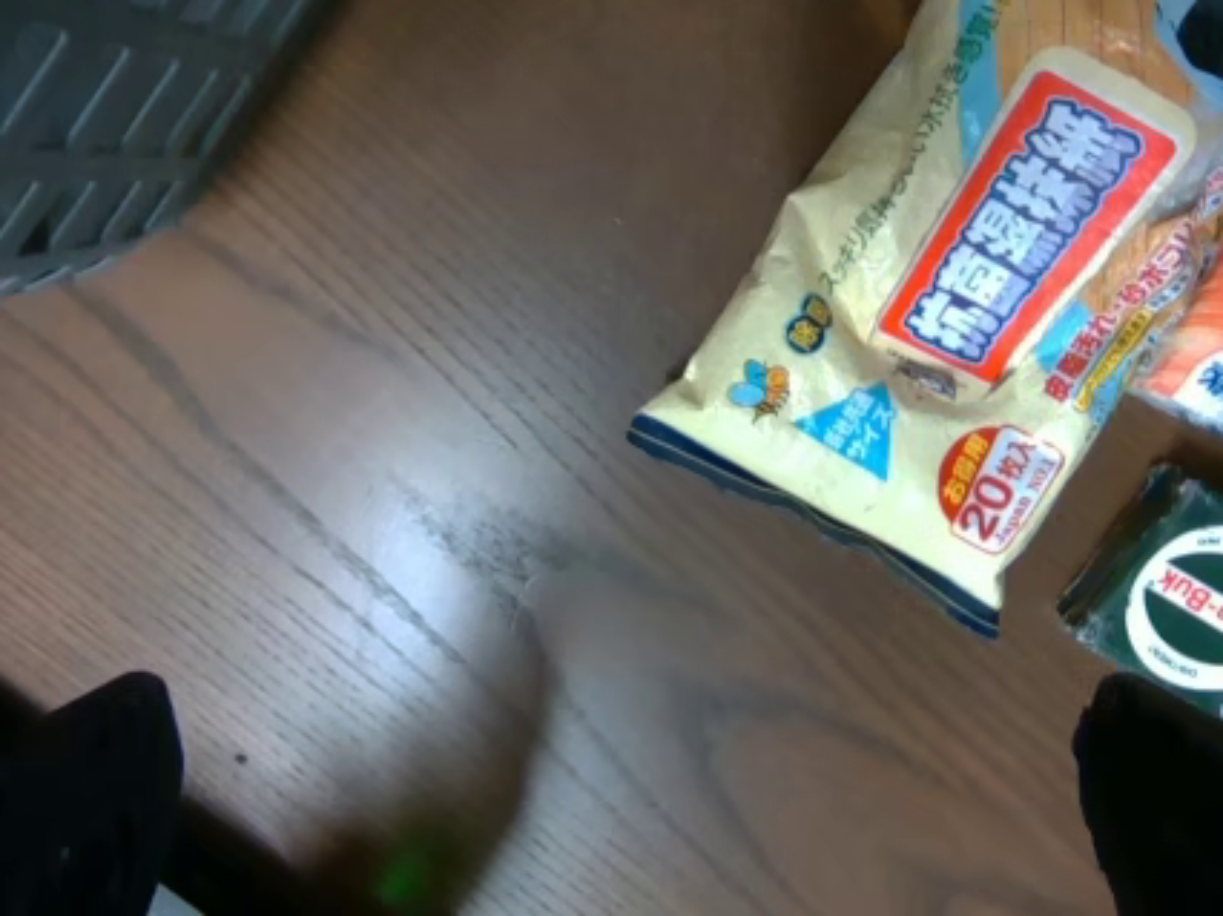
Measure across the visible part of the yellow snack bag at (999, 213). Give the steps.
Physical size ~ 10.6 cm
Edges: (854, 119), (1164, 320)
Apparent size = sqrt((1164 - 854)**2 + (320 - 119)**2) = 369 px
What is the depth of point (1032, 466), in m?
0.279
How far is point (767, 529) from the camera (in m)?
0.323
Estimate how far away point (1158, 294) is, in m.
0.261
